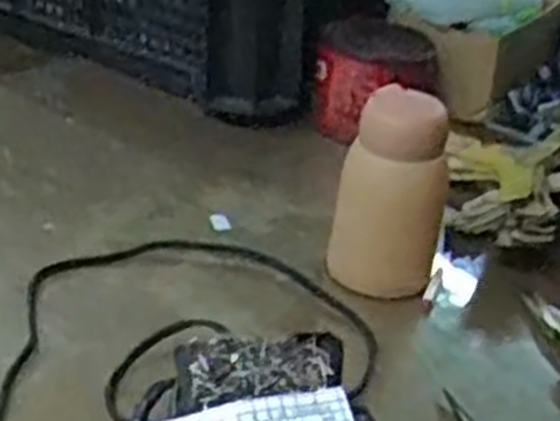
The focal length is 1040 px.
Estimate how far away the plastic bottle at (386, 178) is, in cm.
72.2
